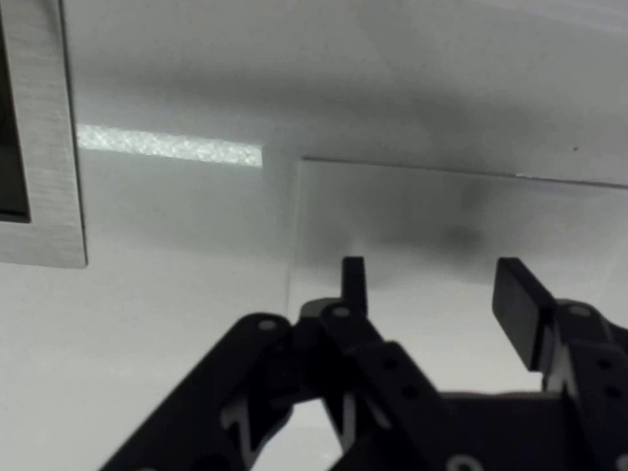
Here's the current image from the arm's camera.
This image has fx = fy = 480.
Question: distance the surface at x=201, y=82 and the surface at x=493, y=27
Use centimetres.
Answer: 9.0 cm

Question: Tell me the distance from the camera to the surface at x=157, y=67. Use centimetres.
Answer: 15.0 cm

Question: Would you say the glossy pale bench at x=182, y=326 sits under 30 cm away from the camera? (yes/no)
Answer: yes

Question: Roughly how far is the glossy pale bench at x=182, y=326 from the surface at x=308, y=191 in the actual scene, in centimetres?
Answer: 7.6 cm

Question: What's the distance from my viewpoint to the surface at x=115, y=205, in centimetres?
Answer: 17.0 cm

Question: Find which of the surface at x=334, y=110 and the surface at x=12, y=290 lies farther from the camera.
Answer: the surface at x=12, y=290

Question: hey which is further back, the surface at x=308, y=191 or the surface at x=493, y=27
Answer: the surface at x=308, y=191

